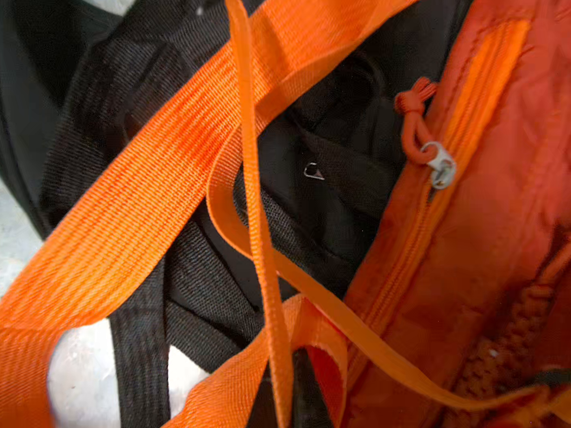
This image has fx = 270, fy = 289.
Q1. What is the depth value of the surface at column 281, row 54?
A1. Roughly 12.0 cm.

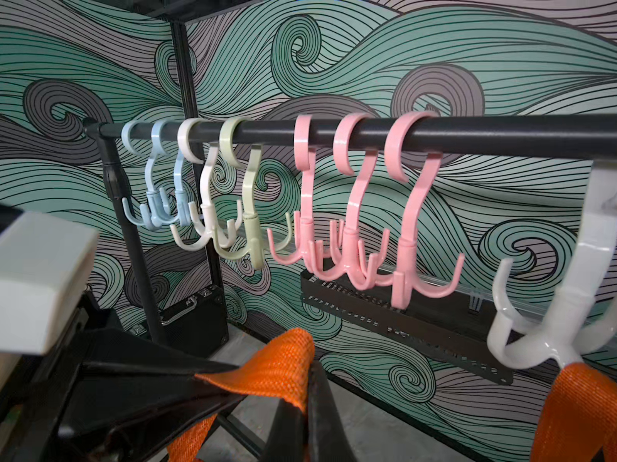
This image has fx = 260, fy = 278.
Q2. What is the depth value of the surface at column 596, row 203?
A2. Roughly 13.0 cm.

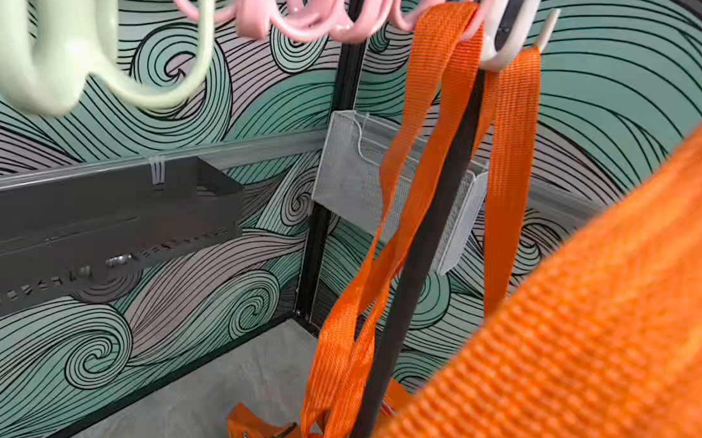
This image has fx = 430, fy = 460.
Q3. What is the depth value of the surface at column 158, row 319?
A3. Roughly 69.7 cm.

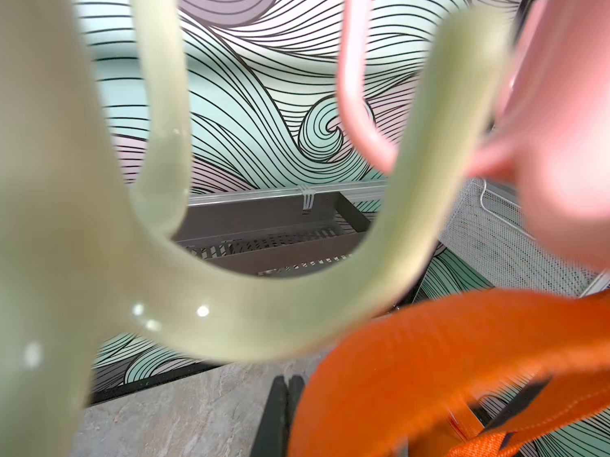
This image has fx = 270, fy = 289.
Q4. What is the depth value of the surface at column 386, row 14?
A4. Roughly 43.0 cm.

